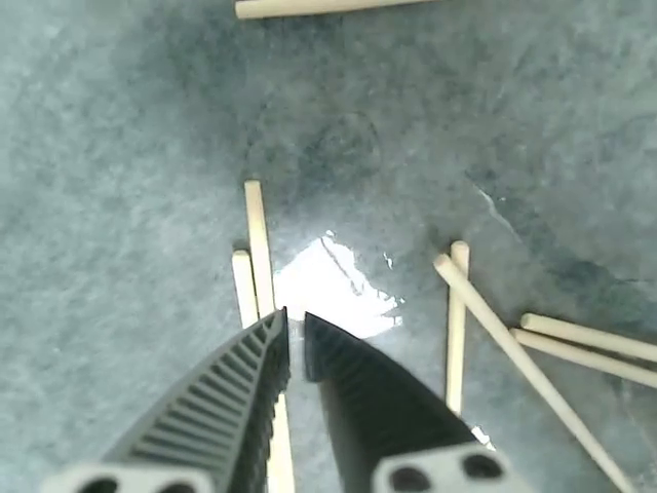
The surface at (394,308) has a depth from the camera of 16.3 centimetres.
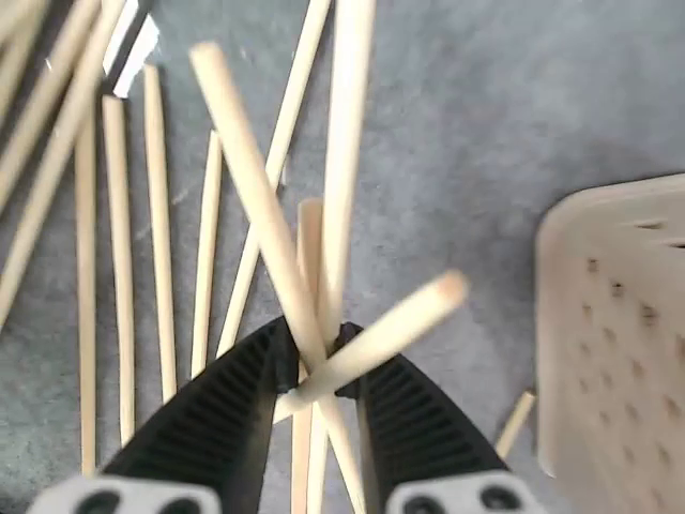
The surface at (35,153) has a depth from the camera of 17.1 centimetres.
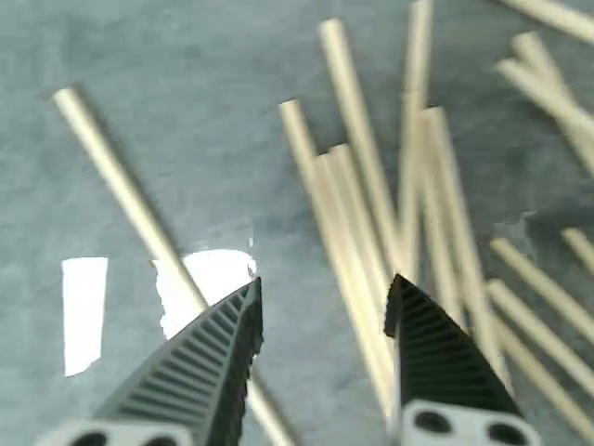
The surface at (63,34) has a depth from the camera of 15.3 centimetres.
